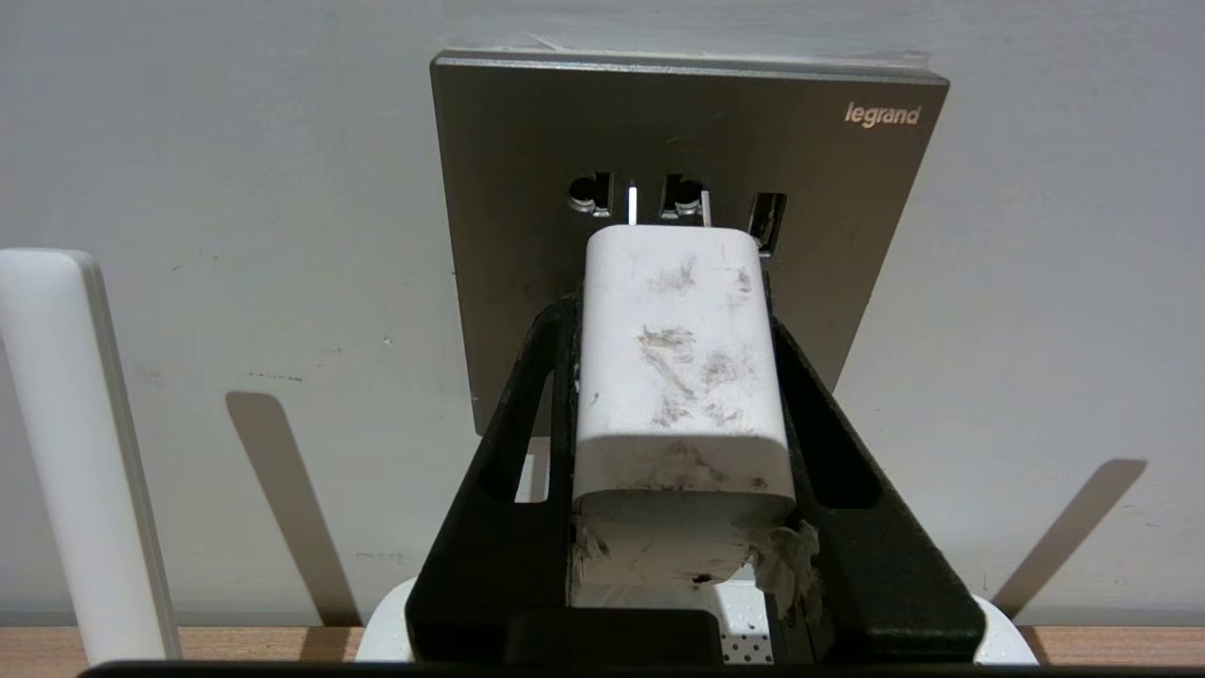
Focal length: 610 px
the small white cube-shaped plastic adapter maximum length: 6 cm.
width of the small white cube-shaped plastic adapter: 3 cm.
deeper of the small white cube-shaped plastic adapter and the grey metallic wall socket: The grey metallic wall socket.
